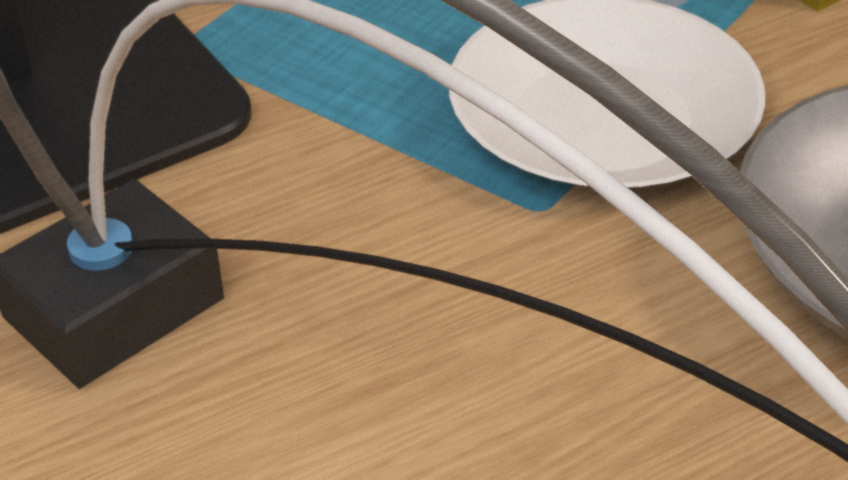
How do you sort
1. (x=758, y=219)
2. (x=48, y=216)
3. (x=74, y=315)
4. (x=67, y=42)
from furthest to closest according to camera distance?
(x=67, y=42)
(x=48, y=216)
(x=74, y=315)
(x=758, y=219)

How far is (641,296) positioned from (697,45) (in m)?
0.163

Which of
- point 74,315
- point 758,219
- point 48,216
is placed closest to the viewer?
point 758,219

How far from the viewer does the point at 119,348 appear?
628 millimetres

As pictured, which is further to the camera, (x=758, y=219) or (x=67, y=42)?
(x=67, y=42)

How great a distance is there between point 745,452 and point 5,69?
39.6 cm

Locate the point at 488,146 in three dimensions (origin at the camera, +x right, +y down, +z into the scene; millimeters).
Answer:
(29, -42, 698)

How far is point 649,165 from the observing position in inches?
28.14

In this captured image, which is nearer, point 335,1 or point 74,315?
point 74,315

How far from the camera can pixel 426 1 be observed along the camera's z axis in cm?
82.2

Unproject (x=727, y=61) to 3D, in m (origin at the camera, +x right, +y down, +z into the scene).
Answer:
(0.146, -0.086, 0.749)

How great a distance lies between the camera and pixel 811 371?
33.4 cm

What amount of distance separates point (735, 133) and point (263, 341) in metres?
0.236

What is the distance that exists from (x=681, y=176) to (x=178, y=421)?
9.50 inches

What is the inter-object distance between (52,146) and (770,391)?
1.125 feet

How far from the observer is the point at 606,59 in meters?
0.774

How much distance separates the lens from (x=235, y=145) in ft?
2.419

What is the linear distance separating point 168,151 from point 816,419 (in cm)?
31.4

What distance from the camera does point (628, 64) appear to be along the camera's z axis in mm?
771

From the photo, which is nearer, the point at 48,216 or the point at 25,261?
the point at 25,261

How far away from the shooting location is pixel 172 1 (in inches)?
19.47

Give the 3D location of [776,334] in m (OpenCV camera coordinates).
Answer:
(0.077, 0.021, 0.338)

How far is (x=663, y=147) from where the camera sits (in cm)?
35.1
